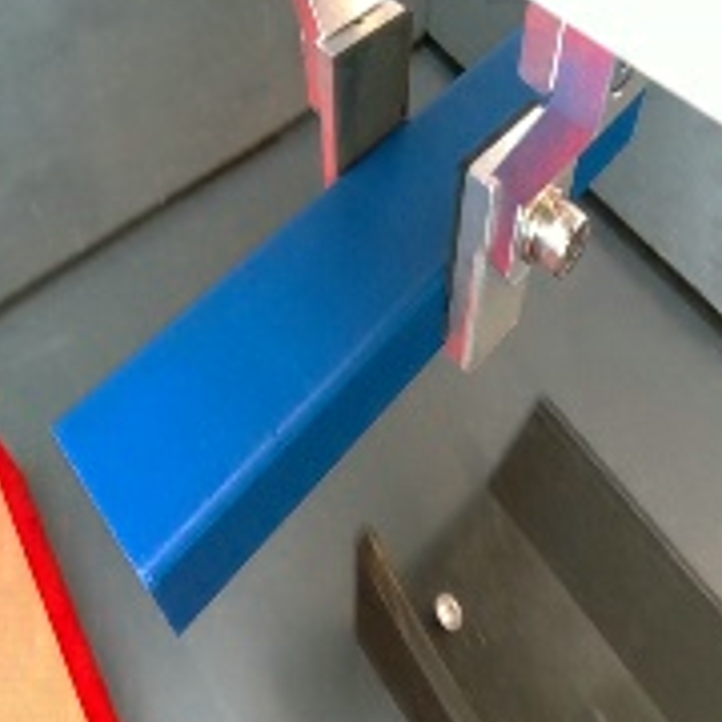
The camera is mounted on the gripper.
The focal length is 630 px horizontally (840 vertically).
<question>is the point at (699, 407) further away than 100 mm from cam
Return JSON.</question>
<answer>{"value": true}</answer>
<question>Let me check the distance from the point at (38, 334) to the point at (90, 38). Use millimeters. Return JSON.</question>
<answer>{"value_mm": 117}</answer>
<question>What depth does the camera see the point at (90, 38) at? Use millimeters. Return JSON.</question>
<answer>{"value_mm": 328}</answer>
<question>Distance of the point at (687, 334) from the lens? Use millimeters. Return JSON.</question>
<answer>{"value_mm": 329}</answer>
<question>Compute the norm of the vector from the point at (687, 334) to the point at (439, 403). Use millimeters. Return JSON.</question>
<answer>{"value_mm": 140}</answer>
<question>Compute the depth of the point at (439, 403) in camera coordinates. Use millimeters. Return JSON.</question>
<answer>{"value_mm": 308}</answer>
<question>Is the point at (70, 106) nearer than 200 mm to the camera or not? Return JSON.</question>
<answer>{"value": false}</answer>
<question>Is it the point at (38, 334) or the point at (715, 30) that's farther from the camera? Return JSON.</question>
<answer>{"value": "point at (38, 334)"}</answer>
